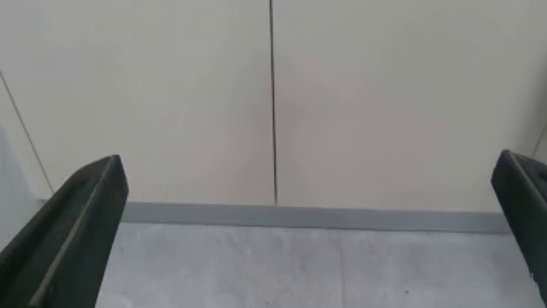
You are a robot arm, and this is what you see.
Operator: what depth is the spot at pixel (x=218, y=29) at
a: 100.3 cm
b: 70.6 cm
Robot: b
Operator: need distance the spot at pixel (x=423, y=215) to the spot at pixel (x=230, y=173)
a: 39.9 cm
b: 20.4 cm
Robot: a
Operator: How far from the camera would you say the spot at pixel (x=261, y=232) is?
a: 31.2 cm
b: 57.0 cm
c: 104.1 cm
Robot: c
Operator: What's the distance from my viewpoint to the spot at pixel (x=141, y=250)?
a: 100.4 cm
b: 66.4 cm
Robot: a
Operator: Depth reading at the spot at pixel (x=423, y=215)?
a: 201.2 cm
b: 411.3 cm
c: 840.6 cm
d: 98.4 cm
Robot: d
